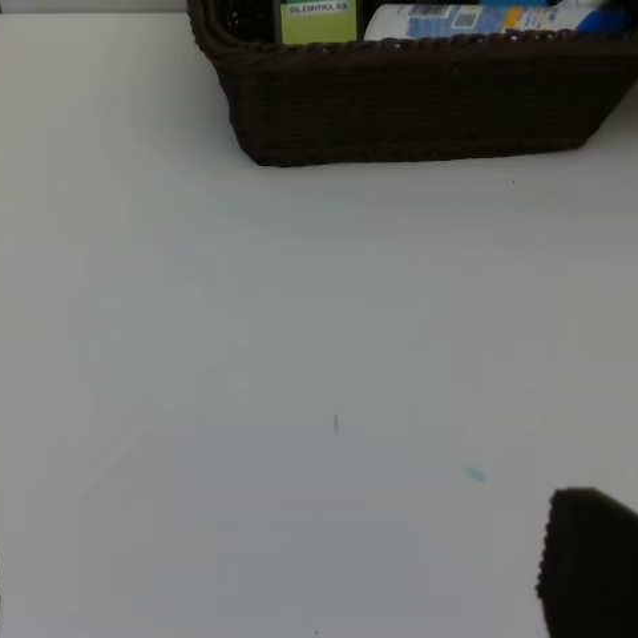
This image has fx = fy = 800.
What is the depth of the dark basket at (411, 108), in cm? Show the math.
Physical size ≈ 26.7 cm
Opposite edges: (218, 79), (614, 108)
Size in the image = √((614 - 218)² + (108 - 79)²) = 397 px
Depth = focal length · physical size / size in the image = 800 · 26.7 / 397 = 53.8 cm
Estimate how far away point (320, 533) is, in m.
0.41
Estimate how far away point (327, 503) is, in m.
0.42
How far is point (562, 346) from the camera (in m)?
0.49
